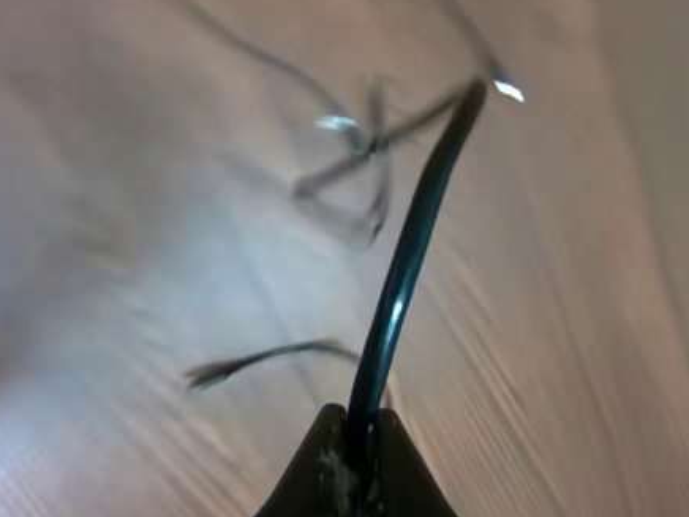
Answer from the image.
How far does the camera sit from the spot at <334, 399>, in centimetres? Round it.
48 cm.
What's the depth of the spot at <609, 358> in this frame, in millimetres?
592 mm.
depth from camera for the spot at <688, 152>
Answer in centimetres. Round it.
52 cm.
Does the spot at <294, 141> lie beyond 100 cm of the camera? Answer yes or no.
No.
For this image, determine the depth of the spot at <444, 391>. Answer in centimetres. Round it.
52 cm.
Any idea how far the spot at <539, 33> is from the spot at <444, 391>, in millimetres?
372 mm.
